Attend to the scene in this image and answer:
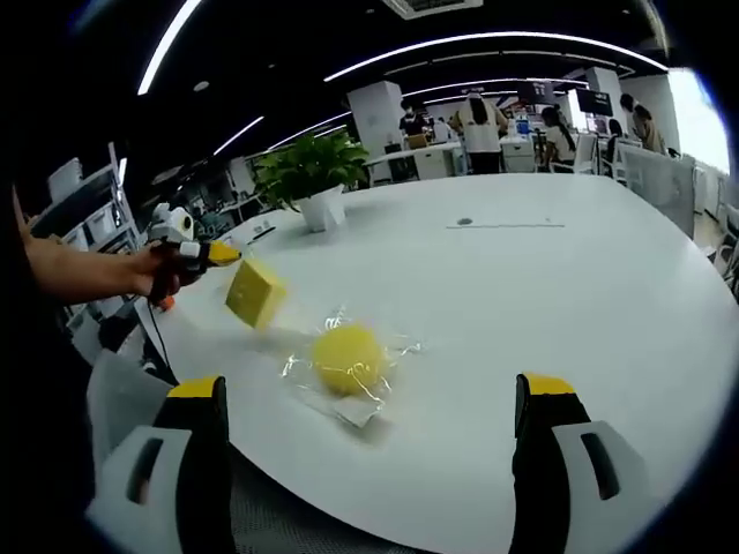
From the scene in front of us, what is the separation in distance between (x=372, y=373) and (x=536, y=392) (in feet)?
0.62

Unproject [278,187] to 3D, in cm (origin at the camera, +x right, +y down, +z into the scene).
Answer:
(-29.9, -27.7, 71.6)

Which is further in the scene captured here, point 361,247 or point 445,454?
point 361,247

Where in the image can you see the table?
(601, 277)

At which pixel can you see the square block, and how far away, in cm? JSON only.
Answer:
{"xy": [256, 292], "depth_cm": 31.3}

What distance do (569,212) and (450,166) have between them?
2987mm

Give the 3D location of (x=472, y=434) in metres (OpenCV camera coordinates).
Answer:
(0.091, 0.145, 0.169)

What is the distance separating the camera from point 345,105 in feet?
16.75

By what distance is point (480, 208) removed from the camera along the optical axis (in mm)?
604

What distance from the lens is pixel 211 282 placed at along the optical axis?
0.71m

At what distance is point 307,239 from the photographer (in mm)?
768

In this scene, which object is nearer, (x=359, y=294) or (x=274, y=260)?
(x=359, y=294)

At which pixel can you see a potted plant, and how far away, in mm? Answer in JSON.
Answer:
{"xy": [307, 173], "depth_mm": 673}

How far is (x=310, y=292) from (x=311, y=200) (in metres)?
0.37

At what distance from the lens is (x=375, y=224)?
70.4 centimetres

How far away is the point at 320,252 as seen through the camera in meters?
0.64

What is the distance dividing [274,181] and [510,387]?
791 millimetres

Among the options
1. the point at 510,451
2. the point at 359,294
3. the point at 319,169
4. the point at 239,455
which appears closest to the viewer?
the point at 510,451

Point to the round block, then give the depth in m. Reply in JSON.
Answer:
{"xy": [348, 357], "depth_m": 0.246}

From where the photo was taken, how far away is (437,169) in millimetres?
2950

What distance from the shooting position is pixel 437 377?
0.777 ft
